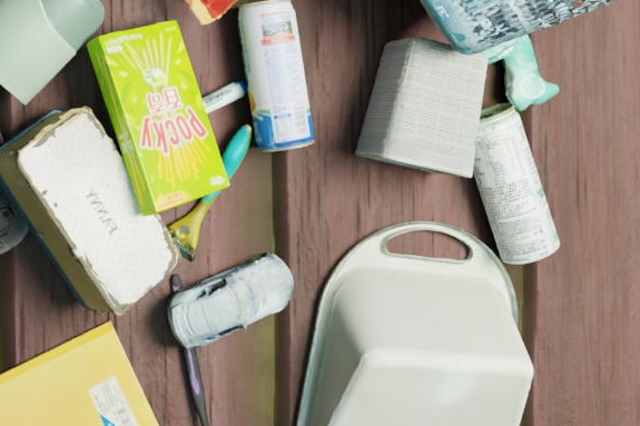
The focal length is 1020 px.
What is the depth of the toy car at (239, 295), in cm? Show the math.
Edges: (170, 328), (291, 273)
True size ≈ 12.1 cm
Apparent size = √((291 - 170)² + (328 - 273)²) = 133 px
Depth = focal length · true size / apparent size = 1020 · 12.1 / 133 = 92.8 cm
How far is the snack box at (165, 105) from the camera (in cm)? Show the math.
Edges: (131, 28), (189, 203)
True size ≈ 15.9 cm
Apparent size = √((189 - 131)² + (203 - 28)²) = 184 px
Depth = focal length · true size / apparent size = 1020 · 15.9 / 184 = 88.1 cm
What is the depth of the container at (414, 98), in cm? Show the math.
Edges: (440, 42), (414, 168)
True size ≈ 11.9 cm
Apparent size = √((440 - 414)² + (168 - 42)²) = 129 px
Depth = focal length · true size / apparent size = 1020 · 11.9 / 129 = 94.1 cm
